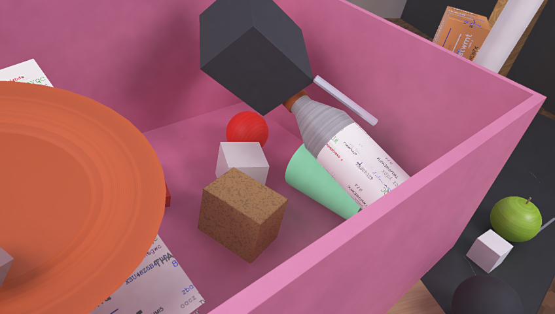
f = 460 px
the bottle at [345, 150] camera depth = 0.485 meters.
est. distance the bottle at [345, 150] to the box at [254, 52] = 0.139 meters.
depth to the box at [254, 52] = 0.466 meters.
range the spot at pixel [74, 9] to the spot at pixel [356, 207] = 0.371 meters.
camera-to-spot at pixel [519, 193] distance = 0.718 meters.
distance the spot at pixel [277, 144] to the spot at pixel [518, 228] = 0.340 meters.
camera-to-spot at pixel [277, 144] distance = 0.683 meters.
